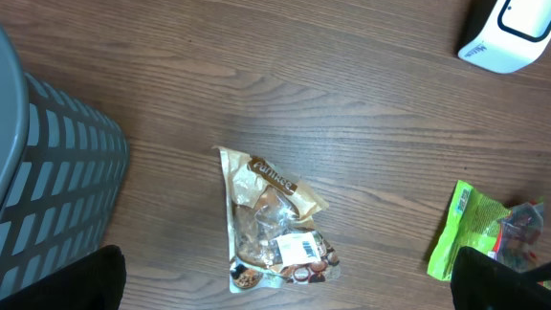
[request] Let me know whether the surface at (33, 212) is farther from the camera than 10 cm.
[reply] Yes.
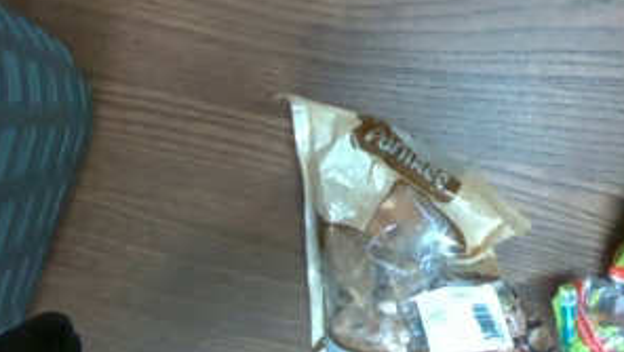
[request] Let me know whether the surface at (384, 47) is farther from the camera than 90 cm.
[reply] No.
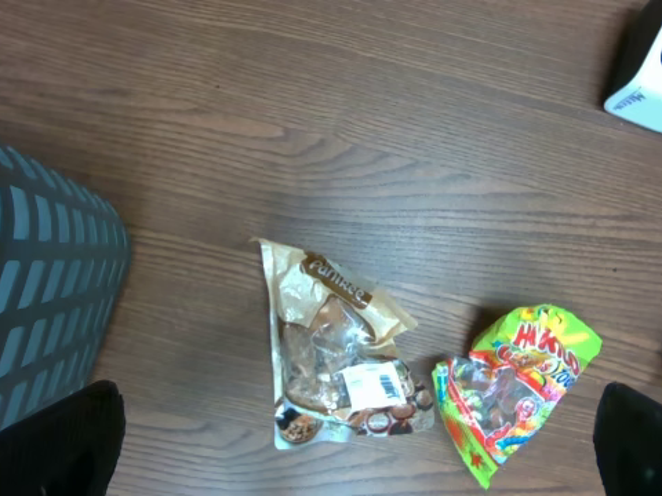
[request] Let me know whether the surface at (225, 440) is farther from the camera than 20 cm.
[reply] Yes.
